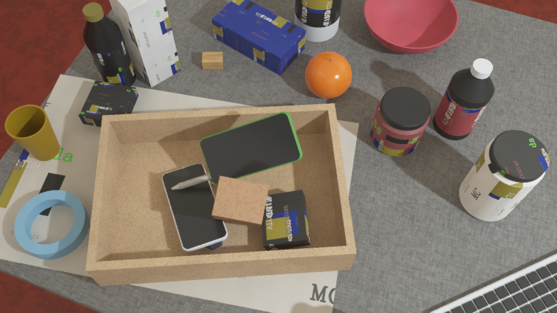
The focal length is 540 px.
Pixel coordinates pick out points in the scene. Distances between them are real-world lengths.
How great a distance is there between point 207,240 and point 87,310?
837mm

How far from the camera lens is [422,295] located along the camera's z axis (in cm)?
81.5

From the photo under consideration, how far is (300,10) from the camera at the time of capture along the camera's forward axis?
1.008m

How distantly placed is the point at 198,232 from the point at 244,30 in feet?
1.302

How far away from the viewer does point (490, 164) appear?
0.774 metres

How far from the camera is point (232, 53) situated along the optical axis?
1.043 meters

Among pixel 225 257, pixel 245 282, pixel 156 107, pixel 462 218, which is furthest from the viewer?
pixel 156 107

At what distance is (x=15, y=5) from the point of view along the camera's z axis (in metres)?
2.038

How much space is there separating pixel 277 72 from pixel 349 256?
398mm

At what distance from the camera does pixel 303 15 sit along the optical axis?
1012mm

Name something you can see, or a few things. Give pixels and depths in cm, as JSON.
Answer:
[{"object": "box", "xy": [107, 102], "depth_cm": 94.9}, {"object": "bottle", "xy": [107, 47], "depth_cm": 89.2}, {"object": "phone", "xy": [193, 209], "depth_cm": 85.2}]

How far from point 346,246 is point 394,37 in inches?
19.00

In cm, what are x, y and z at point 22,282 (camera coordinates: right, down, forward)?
(-72.1, 35.6, 151.9)

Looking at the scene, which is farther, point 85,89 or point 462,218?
point 85,89

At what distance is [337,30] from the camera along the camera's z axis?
1071 mm

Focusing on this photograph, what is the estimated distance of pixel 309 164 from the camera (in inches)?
36.15

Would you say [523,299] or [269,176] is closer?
[523,299]

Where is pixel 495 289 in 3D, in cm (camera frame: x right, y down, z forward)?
(32.4, 19.8, 80.7)
